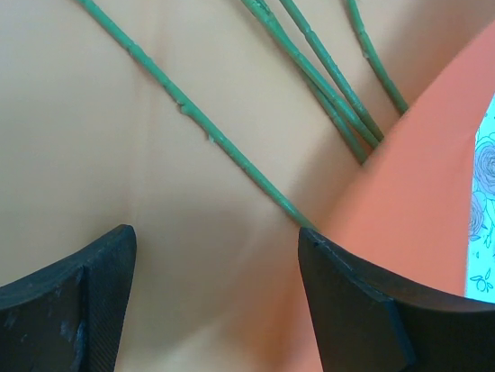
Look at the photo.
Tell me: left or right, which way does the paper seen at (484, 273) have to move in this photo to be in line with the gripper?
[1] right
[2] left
[2] left
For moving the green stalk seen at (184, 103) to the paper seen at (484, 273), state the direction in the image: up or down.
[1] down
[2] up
[1] down
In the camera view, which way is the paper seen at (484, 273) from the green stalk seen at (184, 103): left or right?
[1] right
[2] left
[1] right
